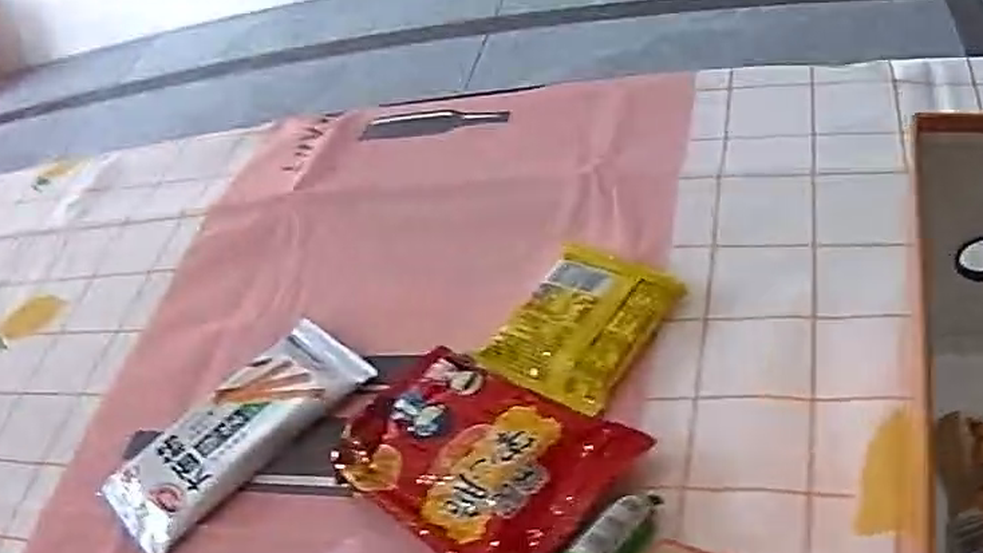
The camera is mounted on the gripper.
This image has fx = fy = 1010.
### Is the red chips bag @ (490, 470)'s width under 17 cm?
yes

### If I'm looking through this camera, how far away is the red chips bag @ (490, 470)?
About 39.1 cm from the camera.

